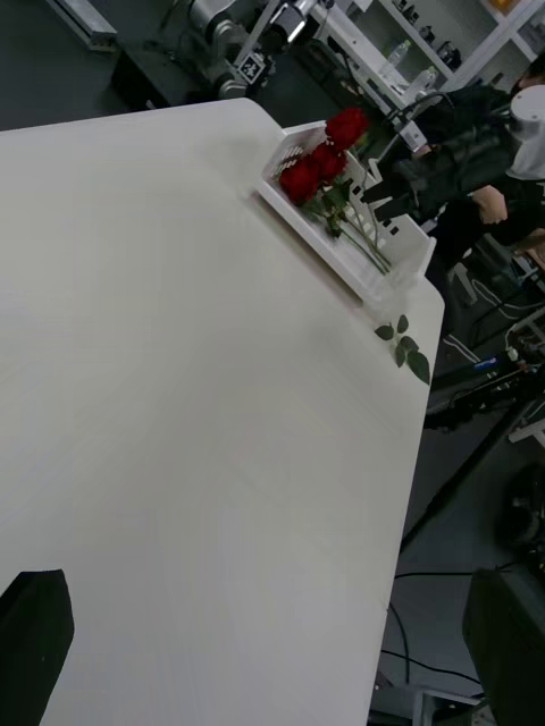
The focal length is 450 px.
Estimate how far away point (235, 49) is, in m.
2.020
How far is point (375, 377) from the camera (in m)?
0.766
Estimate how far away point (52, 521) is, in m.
0.355
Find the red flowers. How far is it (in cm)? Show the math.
Position in the image: (321, 160)
Opposite edges: (316, 147), (342, 170)
Apparent span = sqrt((342 - 316)**2 + (170 - 147)**2) = 35 px
True span ~ 7.0 cm
Depth = focal length * true span / apparent span = 450 * 7.0 / 35 = 90.0 cm
